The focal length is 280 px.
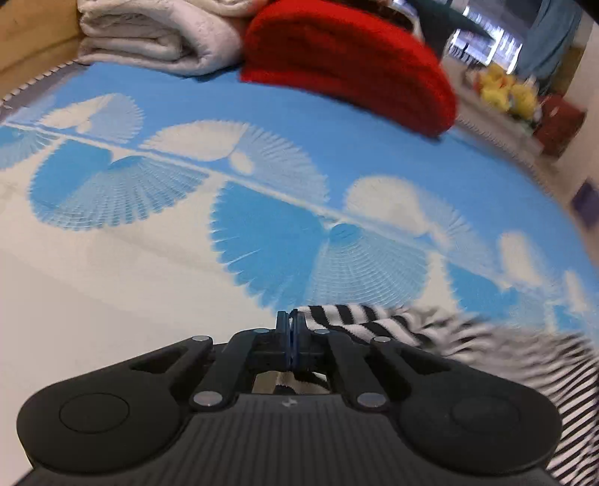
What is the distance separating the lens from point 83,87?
426 millimetres

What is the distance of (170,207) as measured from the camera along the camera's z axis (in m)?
0.273

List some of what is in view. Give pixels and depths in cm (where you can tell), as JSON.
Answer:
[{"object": "red knit", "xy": [347, 63], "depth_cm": 53.3}, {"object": "mat", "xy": [261, 111], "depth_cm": 48.3}, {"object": "striped garment", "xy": [374, 321]}]

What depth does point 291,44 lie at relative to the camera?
511 mm

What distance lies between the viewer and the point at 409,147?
564 millimetres

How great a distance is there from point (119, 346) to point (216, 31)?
0.667 m

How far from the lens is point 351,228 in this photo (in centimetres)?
32.4

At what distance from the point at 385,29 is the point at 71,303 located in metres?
0.738

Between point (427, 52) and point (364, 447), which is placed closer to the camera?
point (364, 447)

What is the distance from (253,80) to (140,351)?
64.2cm

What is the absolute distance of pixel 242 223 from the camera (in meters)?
0.283

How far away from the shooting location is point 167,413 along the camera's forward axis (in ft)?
0.165

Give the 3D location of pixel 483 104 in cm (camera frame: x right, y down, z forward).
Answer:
(86.6, -65.9, 91.5)

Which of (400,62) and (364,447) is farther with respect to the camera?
(400,62)

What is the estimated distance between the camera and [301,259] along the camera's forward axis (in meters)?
0.272

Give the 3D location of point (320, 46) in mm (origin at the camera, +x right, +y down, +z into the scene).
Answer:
(62, -460, 507)

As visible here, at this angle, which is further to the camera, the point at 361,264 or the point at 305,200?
the point at 305,200

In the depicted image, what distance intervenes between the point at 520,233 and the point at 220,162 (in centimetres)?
62.4
